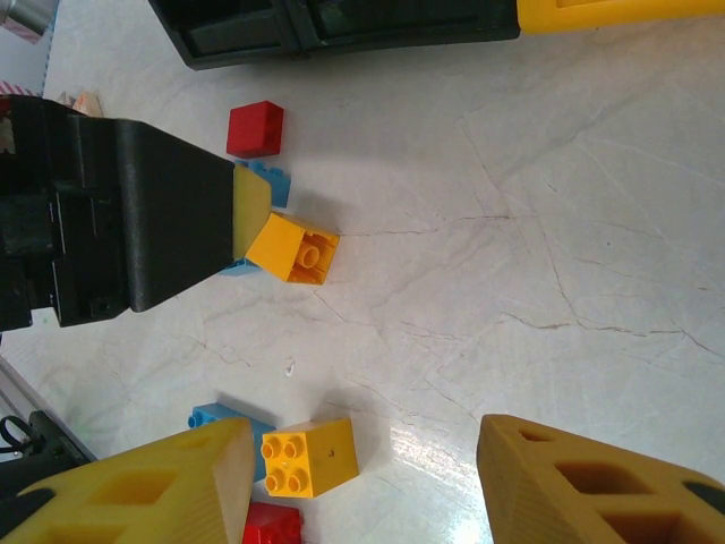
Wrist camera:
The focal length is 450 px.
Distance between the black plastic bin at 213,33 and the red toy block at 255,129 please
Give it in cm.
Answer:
6.8
